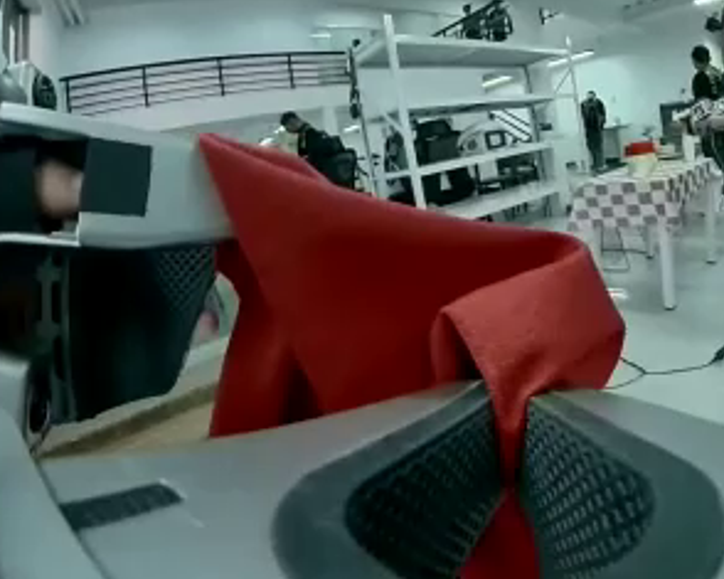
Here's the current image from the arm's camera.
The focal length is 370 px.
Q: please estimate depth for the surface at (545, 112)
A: About 295.7 cm.
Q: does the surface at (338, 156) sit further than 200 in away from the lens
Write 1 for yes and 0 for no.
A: 0
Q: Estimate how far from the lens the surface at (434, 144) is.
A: About 280.8 cm.
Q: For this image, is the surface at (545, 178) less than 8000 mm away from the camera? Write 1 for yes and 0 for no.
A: 1
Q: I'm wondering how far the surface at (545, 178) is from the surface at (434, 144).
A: About 136.2 cm.
